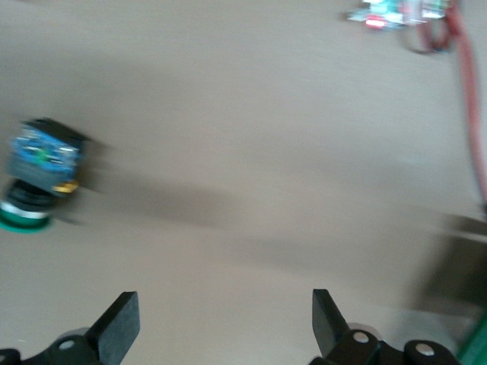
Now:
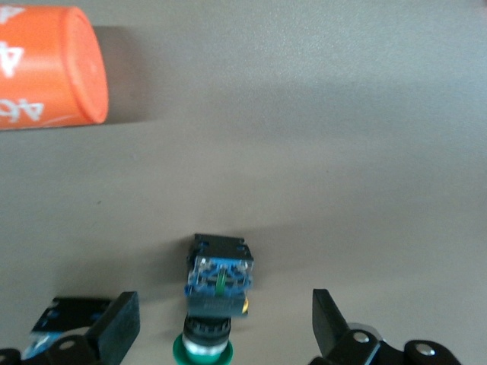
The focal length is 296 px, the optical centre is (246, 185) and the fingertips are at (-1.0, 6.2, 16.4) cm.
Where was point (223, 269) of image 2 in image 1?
[49, 145]
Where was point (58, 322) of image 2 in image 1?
out of view
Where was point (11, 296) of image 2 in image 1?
out of view
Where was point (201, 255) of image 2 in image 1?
[31, 126]
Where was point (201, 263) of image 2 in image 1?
[28, 132]
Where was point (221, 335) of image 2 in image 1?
[35, 204]
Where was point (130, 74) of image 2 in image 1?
out of view
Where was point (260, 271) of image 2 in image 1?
[98, 173]
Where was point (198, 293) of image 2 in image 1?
[16, 155]
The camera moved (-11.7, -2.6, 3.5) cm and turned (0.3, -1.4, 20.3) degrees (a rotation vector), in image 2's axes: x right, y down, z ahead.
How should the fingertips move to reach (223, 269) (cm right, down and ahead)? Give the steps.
In image 1: (49, 145)
Lens distortion: small
With the camera's turn undone = (49, 145) rotated by (-0.3, 1.4, -20.3) degrees = (58, 216)
Parallax in x = 58 - 223 = -165 px
Pixels from centre = 58 - 246 = -188 px
Depth = (focal length × move right - pixels from centre × move ahead) / parallax = (296 × (-11.7) - (-188) × 3.5) / (-165) = (-3463.2 - (-658)) / (-165) = -2805.2 / (-165) = 17.0 cm
Right of the camera = (x - centre x) × depth / focal length = (223 - 246) × 17.0 / 296 = -1.3 cm
Down from the camera = (y - centre y) × depth / focal length = (269 - 185) × 17.0 / 296 = 4.8 cm
From the fingertips = (right, down, depth) - fingertips = (-1.3, 4.8, 17.0) - (-1.0, 6.2, 16.4) = (-0.3, -1.4, 0.6) cm
Between the fingers? maybe
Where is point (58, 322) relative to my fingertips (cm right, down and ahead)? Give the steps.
In image 1: out of view, so can't triangulate
Depth by eye ≈ 16.1 cm
Right of the camera ≈ -10.4 cm
Down from the camera ≈ 7.6 cm
From the fingertips = (right, down, depth) - fingertips = (-10.4, 7.6, 16.1) - (-1.0, 6.2, 16.4) = (-9.4, 1.4, -0.3) cm
Between the fingers? no
